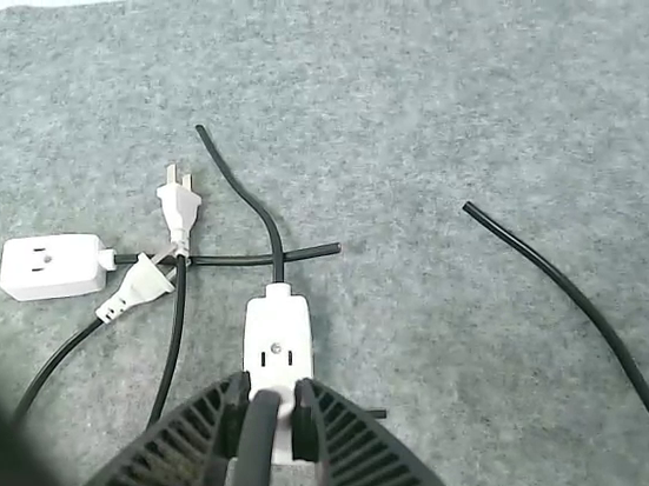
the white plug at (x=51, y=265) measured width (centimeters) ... 3
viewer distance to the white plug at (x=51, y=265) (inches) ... 11
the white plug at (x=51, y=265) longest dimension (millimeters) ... 57
